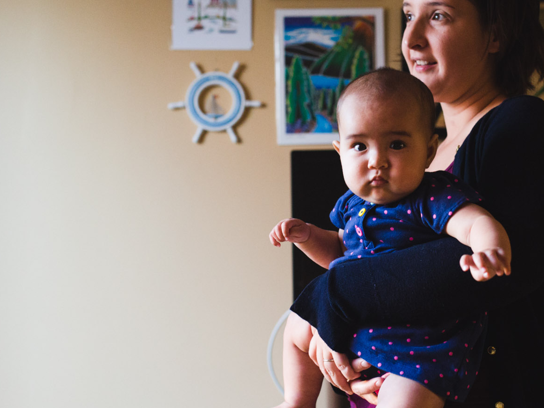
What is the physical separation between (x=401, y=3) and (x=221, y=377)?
5.26 ft

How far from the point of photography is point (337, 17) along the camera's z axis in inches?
102

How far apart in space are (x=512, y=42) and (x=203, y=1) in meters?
1.81

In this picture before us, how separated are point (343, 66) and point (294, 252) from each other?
0.85 metres

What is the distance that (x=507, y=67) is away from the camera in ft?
3.39

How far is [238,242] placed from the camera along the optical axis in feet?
8.50

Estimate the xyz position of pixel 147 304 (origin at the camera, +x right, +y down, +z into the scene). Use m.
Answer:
(-0.47, 0.38, 2.59)

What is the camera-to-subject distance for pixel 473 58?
101 centimetres

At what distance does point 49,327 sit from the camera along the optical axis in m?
2.60

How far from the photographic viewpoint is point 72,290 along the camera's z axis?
261 centimetres

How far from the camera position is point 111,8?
2.67 m

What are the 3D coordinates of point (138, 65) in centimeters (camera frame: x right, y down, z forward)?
(-51, -53, 265)

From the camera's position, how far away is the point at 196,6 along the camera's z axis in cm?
264

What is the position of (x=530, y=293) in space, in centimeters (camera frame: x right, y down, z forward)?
(33, 11, 86)

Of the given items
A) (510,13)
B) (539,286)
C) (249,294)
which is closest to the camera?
(539,286)

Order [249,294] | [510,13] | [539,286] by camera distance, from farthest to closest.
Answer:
[249,294] > [510,13] > [539,286]

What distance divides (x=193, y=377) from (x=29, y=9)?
155 centimetres

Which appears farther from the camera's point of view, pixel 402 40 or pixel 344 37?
pixel 344 37

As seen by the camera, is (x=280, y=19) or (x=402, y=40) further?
(x=280, y=19)

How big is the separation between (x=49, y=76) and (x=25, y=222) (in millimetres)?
571

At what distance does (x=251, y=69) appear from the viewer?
2.63m

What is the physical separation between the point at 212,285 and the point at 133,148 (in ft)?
1.98
